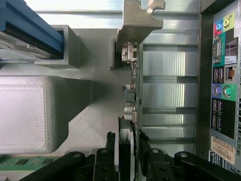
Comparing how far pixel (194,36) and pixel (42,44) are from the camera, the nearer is pixel (42,44).
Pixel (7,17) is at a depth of 7.7 cm.
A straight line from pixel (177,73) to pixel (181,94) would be 2.8 cm long.
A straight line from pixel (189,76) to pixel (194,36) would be 5.0 cm long.
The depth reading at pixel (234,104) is 15.2 cm.
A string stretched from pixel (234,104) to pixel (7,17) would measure 18.7 cm.
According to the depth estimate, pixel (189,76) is 20.2 cm from the camera.
